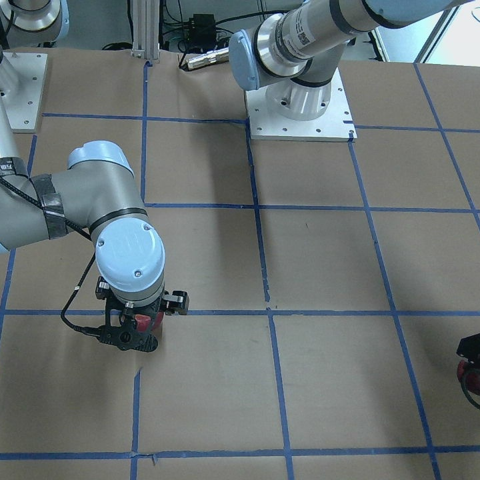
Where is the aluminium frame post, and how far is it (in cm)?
(145, 15), 109.2 cm
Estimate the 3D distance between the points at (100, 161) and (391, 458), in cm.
65.0
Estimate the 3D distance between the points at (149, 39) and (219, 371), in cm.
81.6
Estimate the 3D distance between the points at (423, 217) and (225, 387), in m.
0.57
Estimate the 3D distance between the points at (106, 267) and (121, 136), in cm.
61.0
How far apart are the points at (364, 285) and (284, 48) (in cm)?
46.8
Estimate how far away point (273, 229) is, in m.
0.95
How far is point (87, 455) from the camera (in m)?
0.73
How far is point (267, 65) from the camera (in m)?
0.88
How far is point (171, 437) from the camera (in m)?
0.75
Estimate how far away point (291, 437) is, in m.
0.76
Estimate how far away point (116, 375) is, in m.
0.79
